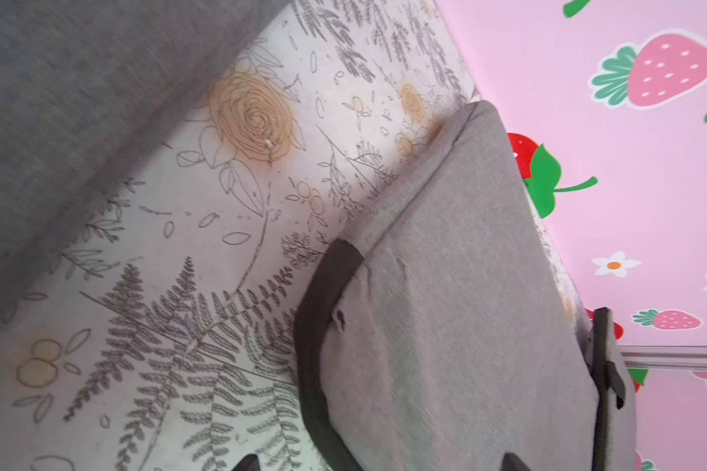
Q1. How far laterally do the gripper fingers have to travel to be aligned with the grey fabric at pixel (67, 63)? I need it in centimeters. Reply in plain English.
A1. Centering the tool tip on the grey fabric at pixel (67, 63) calls for a sideways translation of 8.3 centimeters left.

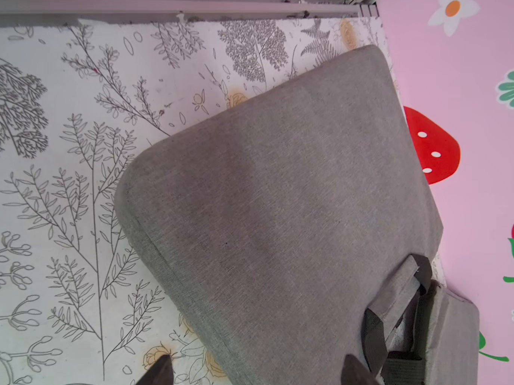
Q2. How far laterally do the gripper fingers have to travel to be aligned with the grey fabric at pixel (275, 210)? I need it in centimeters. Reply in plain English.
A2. Centering the tool tip on the grey fabric at pixel (275, 210) calls for a sideways translation of 1.1 centimeters right.

